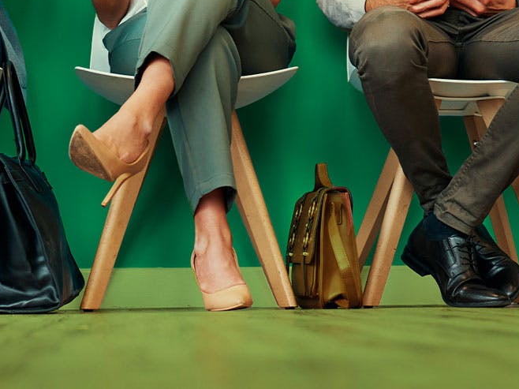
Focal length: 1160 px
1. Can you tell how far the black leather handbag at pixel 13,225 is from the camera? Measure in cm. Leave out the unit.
206.4
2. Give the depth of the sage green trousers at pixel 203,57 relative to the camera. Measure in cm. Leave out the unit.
216.3
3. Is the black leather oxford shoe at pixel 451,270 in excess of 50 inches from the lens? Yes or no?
Yes.
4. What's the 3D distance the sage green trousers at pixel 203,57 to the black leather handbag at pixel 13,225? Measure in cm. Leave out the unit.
46.6
